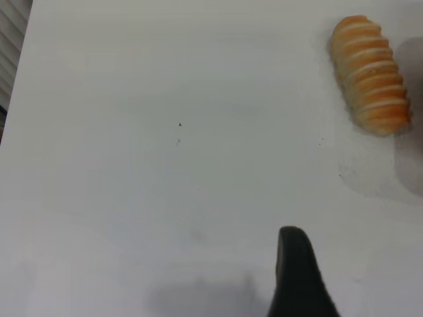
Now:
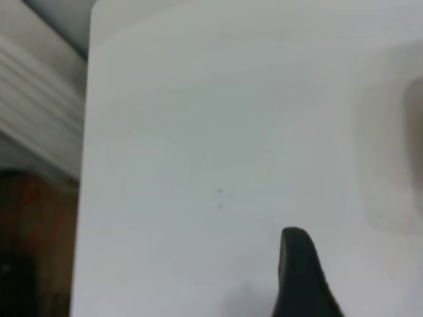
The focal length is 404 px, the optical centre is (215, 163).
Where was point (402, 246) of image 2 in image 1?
[370, 211]
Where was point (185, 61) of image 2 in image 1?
out of view
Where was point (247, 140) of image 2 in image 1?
[217, 76]
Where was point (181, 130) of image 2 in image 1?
[141, 51]
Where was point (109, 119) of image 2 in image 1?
[55, 25]
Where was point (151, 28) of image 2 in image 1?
out of view
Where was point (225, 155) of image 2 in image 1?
[188, 88]
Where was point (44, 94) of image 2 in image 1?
out of view
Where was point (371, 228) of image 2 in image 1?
[340, 188]
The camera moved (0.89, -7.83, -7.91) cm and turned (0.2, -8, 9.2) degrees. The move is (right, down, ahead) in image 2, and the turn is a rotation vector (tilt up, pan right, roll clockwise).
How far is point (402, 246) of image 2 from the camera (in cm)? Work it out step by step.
Same point in image 1: (370, 211)
Lens distortion: small
Without the rotation = (370, 211) rotated by (-0.2, 8, -9.2) degrees = (445, 184)
Disparity in y = 184 − 246 = -62 px
Pixels from centre = 184 − 163 = 21 px
Depth = (focal length × move down − pixels from centre × move ahead) / disparity = (404 × (-7.83) − 21 × (-7.91)) / (-62) = (-3163.32 − (-166.11)) / (-62) = -2997.21 / (-62) = 48.3 cm
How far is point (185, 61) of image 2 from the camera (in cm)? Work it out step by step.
Same point in image 1: out of view, so can't triangulate
Depth by eye ≈ 62.8 cm
